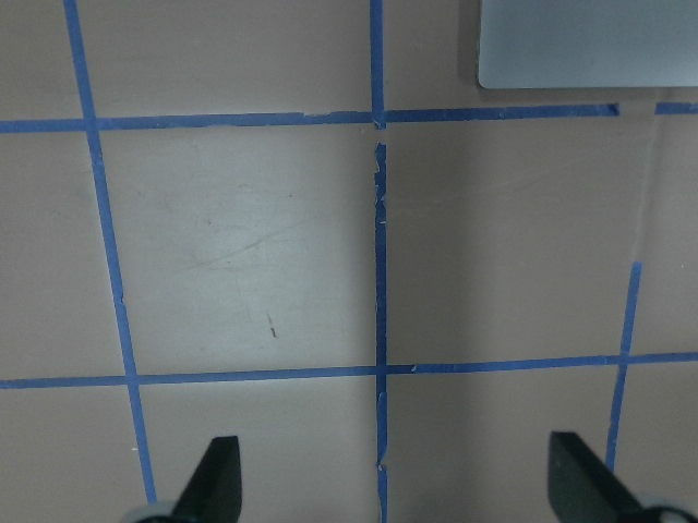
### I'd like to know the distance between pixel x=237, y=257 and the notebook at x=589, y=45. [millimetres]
They're about 346 millimeters apart.

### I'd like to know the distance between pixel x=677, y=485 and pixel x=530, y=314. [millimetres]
They're about 276 millimeters apart.

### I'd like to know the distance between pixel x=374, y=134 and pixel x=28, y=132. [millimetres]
They're about 289 millimeters apart.

